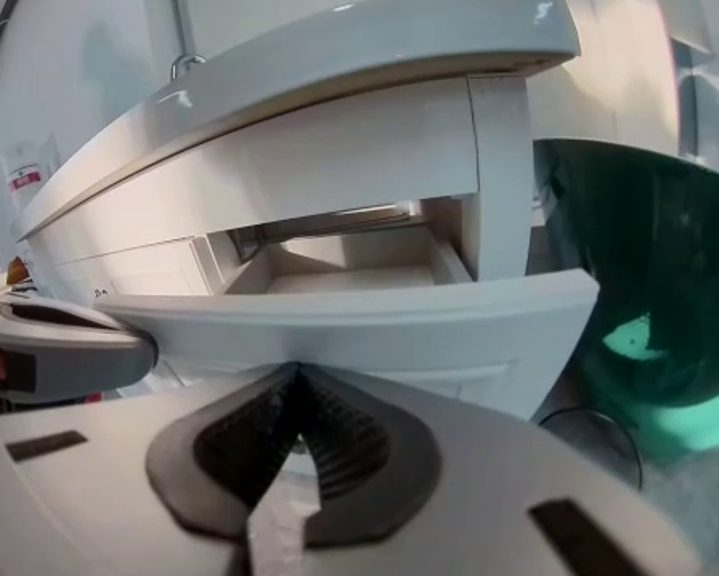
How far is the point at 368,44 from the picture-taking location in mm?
98

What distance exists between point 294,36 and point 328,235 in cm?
24.0

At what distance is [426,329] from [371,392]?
31 millimetres

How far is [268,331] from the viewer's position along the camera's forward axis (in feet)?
0.335

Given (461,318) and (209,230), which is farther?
(209,230)

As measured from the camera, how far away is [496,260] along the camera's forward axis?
0.674 feet

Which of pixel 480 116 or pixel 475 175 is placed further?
pixel 475 175

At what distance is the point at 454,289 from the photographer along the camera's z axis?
10.1cm

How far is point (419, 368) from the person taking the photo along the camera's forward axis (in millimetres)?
104

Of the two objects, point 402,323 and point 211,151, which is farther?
point 211,151

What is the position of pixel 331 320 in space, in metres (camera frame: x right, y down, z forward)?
(-0.011, 0.013, 0.099)

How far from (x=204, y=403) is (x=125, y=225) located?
12.17 inches

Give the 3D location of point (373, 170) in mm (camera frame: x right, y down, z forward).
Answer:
(13, -90, 174)

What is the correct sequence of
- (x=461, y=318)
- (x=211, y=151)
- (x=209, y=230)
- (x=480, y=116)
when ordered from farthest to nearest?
(x=209, y=230)
(x=211, y=151)
(x=480, y=116)
(x=461, y=318)

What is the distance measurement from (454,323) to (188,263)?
281 millimetres

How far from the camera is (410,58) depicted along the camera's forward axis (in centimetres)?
10.3

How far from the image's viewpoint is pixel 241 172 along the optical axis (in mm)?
178

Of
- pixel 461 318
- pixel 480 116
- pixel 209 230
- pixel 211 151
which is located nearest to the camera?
pixel 461 318

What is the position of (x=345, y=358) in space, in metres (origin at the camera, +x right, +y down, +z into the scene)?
(-0.005, 0.030, 0.104)

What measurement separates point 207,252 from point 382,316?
0.241 meters

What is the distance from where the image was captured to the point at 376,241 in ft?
1.041

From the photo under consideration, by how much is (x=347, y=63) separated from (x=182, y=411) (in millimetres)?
181

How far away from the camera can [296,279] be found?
1.105ft
